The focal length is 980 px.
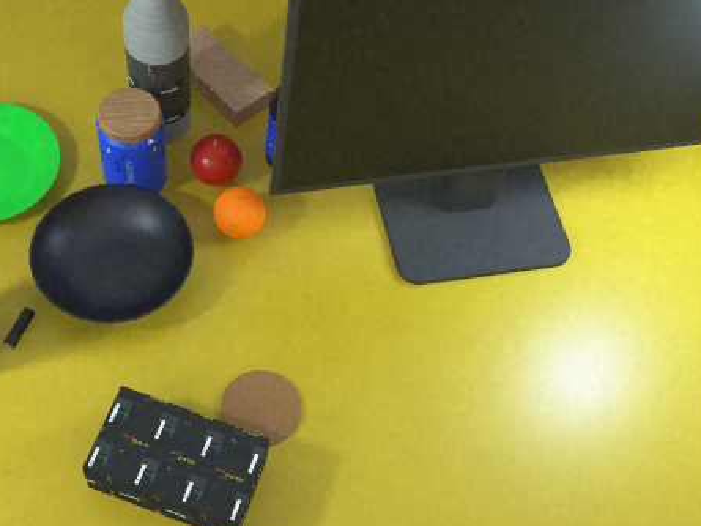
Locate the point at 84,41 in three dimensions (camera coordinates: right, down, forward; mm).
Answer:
(-364, -304, 1330)

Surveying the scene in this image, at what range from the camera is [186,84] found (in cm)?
119.4

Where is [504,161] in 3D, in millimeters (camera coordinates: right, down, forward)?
(175, -116, 1153)

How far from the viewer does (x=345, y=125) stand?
102.4cm

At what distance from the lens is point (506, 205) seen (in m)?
1.263

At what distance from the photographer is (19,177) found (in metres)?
1.200

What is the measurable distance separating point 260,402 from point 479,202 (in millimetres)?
377

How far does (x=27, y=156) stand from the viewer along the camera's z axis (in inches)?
47.91

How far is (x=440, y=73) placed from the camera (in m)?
0.988

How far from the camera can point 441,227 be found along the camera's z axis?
1.233 metres

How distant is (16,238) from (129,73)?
0.242 metres

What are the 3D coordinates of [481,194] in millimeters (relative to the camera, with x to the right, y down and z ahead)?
(158, -83, 1224)

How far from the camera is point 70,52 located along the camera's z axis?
131.7cm

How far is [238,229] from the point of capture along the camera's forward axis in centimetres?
116.2
